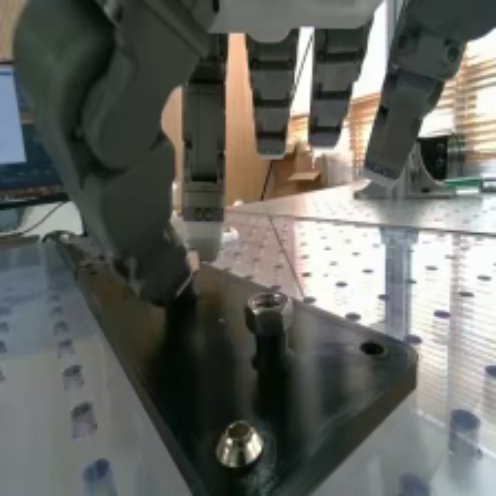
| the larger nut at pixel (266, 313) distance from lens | 8 cm. |
